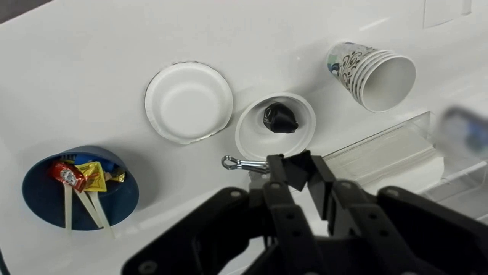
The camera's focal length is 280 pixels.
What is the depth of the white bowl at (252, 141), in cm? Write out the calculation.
Physical size ≈ 15.6 cm
Edge pixels: (235, 133), (315, 118)
Size in the image = √((315 - 235)² + (133 - 118)²) = 81 px
Depth = focal length × physical size / size in the image = 280 × 15.6 / 81 = 53.9 cm
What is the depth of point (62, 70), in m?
0.425
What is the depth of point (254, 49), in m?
0.470
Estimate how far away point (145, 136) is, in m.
0.516
